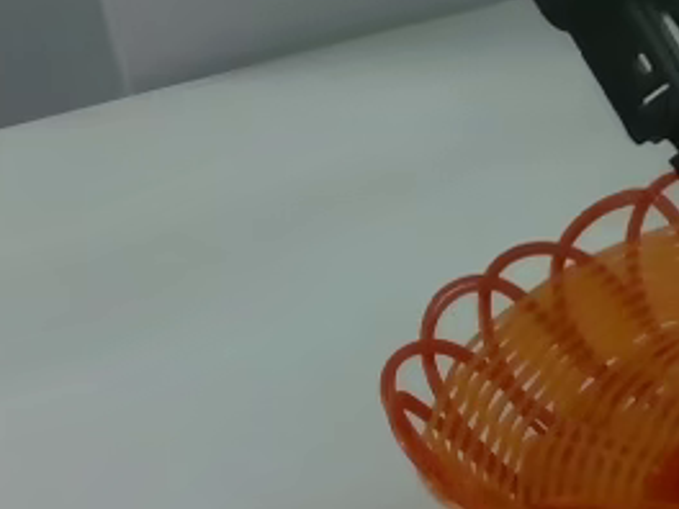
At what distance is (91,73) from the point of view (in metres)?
1.160

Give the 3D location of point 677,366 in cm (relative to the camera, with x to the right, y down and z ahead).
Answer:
(8.7, 2.9, 39.8)

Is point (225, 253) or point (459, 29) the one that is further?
point (459, 29)

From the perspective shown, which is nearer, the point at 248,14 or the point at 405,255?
the point at 405,255

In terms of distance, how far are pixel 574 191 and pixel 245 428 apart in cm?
18.0

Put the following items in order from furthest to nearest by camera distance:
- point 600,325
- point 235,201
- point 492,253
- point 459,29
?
point 459,29, point 235,201, point 492,253, point 600,325

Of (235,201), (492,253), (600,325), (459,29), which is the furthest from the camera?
(459,29)

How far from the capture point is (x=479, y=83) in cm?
71.8

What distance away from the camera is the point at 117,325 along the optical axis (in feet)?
1.747

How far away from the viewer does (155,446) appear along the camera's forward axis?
446 millimetres

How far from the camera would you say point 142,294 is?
21.78 inches

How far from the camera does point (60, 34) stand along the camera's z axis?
3.763 feet

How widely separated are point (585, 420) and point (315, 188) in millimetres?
261

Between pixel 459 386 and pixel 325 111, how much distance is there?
36.0 cm

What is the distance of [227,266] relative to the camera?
22.20 inches

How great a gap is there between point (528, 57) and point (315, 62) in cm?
12.1

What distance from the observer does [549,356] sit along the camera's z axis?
1.285 feet

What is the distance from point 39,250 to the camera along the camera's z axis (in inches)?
24.24

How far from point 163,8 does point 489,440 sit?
499mm

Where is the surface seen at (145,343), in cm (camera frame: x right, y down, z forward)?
(-6.3, 2.9, 51.4)

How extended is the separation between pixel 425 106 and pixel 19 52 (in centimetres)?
52.7

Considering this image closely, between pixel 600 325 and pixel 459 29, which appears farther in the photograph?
pixel 459 29

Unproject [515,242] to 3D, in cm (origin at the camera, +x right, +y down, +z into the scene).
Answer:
(6.1, -0.4, 53.3)
